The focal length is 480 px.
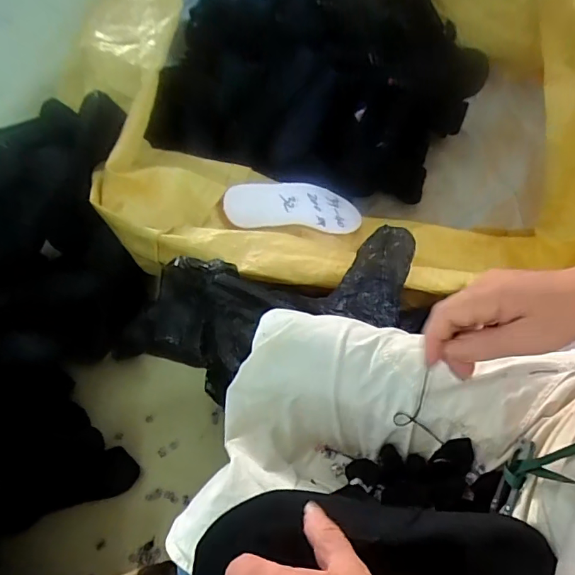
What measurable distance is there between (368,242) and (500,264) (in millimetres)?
323

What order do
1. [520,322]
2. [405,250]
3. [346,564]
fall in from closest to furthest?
[346,564] → [520,322] → [405,250]

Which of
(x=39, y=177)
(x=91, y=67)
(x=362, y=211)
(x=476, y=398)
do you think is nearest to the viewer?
(x=476, y=398)

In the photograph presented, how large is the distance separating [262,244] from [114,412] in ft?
1.390

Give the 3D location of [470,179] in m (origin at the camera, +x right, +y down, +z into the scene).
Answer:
(0.462, -0.271, 1.193)

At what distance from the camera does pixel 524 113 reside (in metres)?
1.248

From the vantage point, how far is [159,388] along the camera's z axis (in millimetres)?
898

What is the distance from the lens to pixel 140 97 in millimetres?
909

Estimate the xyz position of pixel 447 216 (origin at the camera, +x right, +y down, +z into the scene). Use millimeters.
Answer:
(380, -166, 1118)

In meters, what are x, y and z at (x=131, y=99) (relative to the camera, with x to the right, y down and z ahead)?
(-0.273, -0.330, 0.912)

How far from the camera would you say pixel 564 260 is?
2.697 feet

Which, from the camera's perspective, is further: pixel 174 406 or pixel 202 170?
pixel 202 170

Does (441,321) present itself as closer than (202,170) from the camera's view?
Yes

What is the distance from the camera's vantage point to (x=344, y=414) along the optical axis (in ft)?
1.473

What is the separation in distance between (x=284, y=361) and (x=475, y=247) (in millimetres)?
547

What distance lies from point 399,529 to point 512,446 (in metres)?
0.150

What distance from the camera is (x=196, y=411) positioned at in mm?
877

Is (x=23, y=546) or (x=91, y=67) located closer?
(x=23, y=546)

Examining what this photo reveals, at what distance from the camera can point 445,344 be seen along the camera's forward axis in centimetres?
34.6

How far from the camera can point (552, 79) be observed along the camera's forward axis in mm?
873

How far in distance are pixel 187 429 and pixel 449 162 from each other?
869 millimetres

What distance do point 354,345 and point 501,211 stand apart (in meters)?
0.761

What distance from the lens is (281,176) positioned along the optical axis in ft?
3.995
